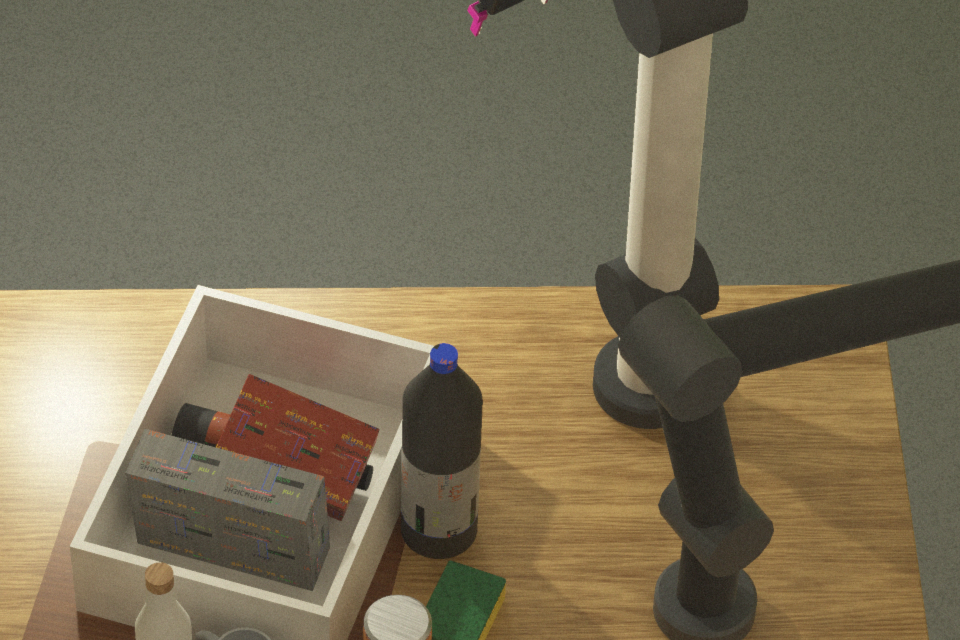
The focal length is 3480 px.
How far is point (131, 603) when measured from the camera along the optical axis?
3.850 metres

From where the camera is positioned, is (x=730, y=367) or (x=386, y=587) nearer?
(x=730, y=367)

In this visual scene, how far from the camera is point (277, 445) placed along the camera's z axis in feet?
12.814

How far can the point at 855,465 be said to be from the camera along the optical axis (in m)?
4.062

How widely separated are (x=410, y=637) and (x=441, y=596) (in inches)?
5.47

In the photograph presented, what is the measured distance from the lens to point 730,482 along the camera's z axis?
3.686m

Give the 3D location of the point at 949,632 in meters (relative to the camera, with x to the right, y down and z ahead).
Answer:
(0.629, 0.419, 4.666)

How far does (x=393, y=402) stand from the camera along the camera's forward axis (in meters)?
4.086

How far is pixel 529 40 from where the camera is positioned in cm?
537.5

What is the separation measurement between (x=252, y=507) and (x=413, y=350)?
313 millimetres

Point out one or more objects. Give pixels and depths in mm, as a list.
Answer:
- bottle (441,457): 3813 mm

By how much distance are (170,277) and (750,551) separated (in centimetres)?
149.6

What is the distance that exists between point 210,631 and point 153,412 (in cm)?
27.6

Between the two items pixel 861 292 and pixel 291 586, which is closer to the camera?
pixel 861 292

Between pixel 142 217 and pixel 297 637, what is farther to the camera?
pixel 142 217

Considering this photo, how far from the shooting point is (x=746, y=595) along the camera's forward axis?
3.893 metres

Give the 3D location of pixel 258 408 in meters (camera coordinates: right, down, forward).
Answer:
(-0.249, 0.100, 3.915)

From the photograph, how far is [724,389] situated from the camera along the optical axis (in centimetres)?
351.3
